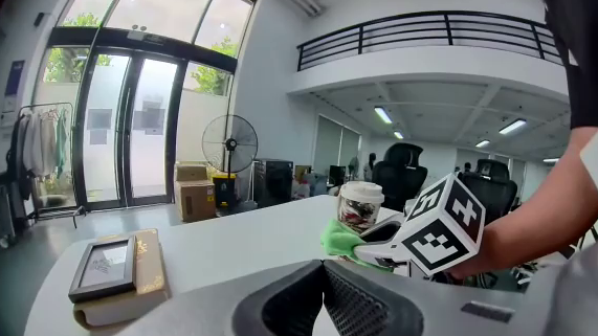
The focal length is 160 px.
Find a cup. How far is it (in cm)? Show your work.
Location: (359, 205)
Endpoints: (337, 198), (378, 212)
Apparent span = √((378 − 337)² + (212 − 198)²) = 43 px
Actual span ≈ 8.6 cm
Depth = focal length × actual span ÷ apparent span = 160 × 8.6 ÷ 43 = 32.0 cm
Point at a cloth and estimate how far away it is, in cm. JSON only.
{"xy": [341, 236], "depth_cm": 27.4}
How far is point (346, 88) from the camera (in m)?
3.246
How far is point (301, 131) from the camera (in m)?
3.937
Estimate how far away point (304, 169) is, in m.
4.181
